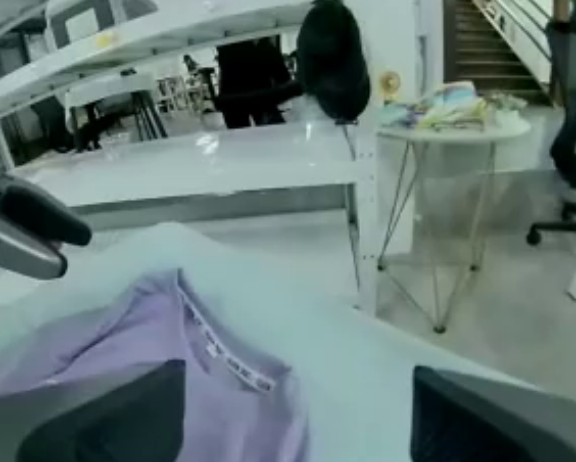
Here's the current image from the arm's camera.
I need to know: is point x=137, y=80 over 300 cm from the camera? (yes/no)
no

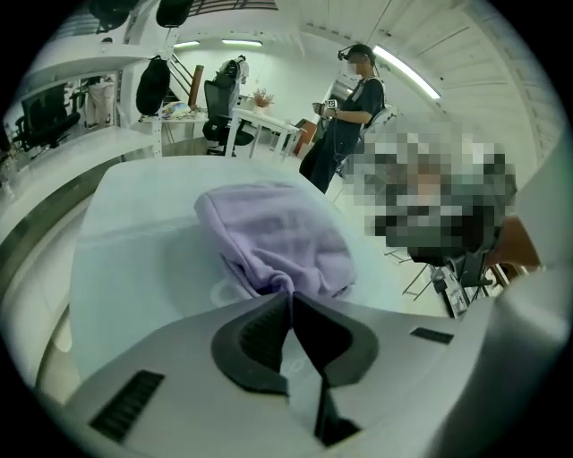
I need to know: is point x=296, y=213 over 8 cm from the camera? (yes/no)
yes

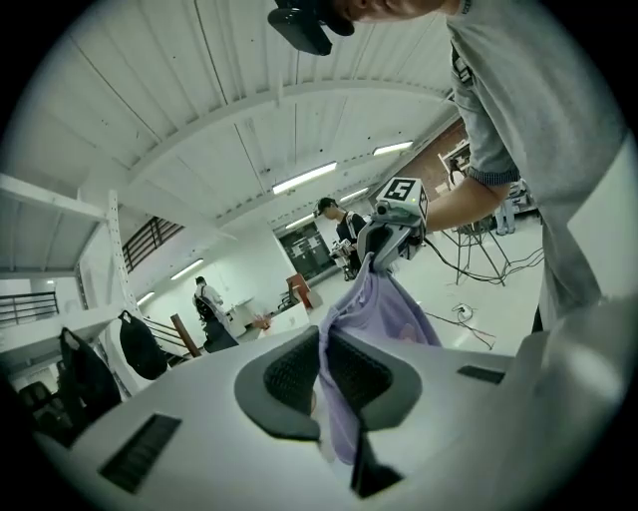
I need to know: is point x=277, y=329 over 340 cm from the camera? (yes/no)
no

